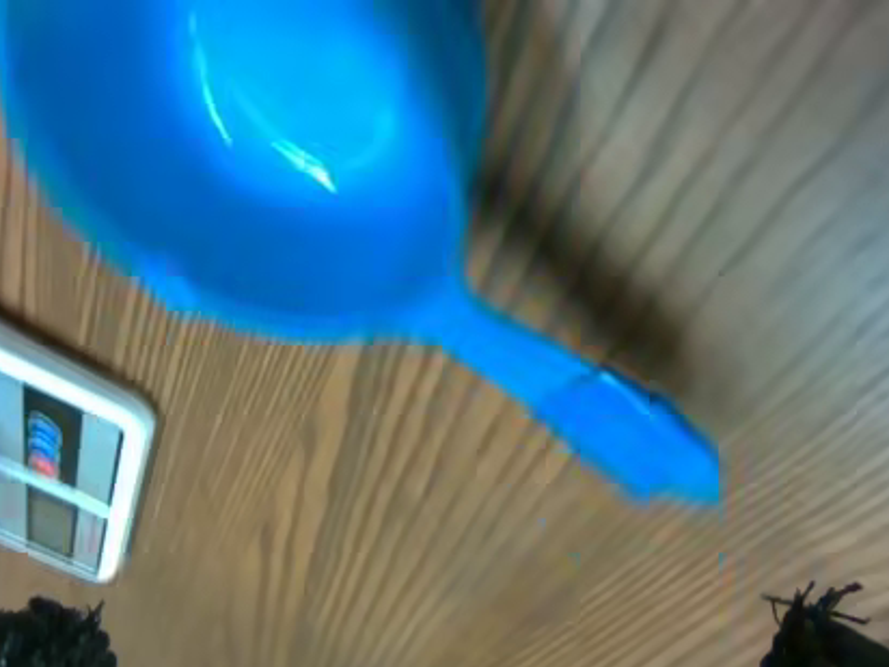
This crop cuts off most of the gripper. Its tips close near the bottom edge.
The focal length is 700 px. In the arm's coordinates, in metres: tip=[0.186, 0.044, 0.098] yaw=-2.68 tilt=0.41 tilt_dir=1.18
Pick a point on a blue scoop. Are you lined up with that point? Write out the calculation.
Blue scoop: pixel (249, 132)
Where the gripper would land: (580, 254)
Error right in the image ≈ -0.078 m
Error up in the image ≈ 0.028 m
Image right, in the arm's axes = (cos(yaw), sin(yaw)) = (cos(-2.68), sin(-2.68)) = (-0.895, -0.445)
Image up, in the arm's axes = (-sin(yaw), cos(yaw)) = (0.445, -0.895)
Move = error right × image right + error up × image up = -0.078 × (-0.895, -0.445) + 0.028 × (0.445, -0.895) = (0.082, 0.010) m
New position = tip + move = (0.186, 0.044) + (0.082, 0.010) = (0.268, 0.054) m
Distance to move = √(0.082² + 0.010²) = 0.083 m
Lined up (within 0.02 m)? 0.083 ≥ 0.02, so no
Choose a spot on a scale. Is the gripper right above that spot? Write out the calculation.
Scale: pixel (33, 434)
Where the gripper would land: (580, 254)
Error right in the image ≈ -0.201 m
Error up in the image ≈ -0.109 m
Image right, in the arm's axes = (cos(yaw), sin(yaw)) = (cos(-2.68), sin(-2.68)) = (-0.895, -0.445)
Image up, in the arm's axes = (-sin(yaw), cos(yaw)) = (0.445, -0.895)
Move = error right × image right + error up × image up = -0.201 × (-0.895, -0.445) + (-0.109) × (0.445, -0.895) = (0.131, 0.187) m
New position = tip + move = (0.186, 0.044) + (0.131, 0.187) = (0.317, 0.231) m
Distance to move = √(0.131² + 0.187²) = 0.228 m
Lined up (within 0.02 m)? 0.228 ≥ 0.02, so no
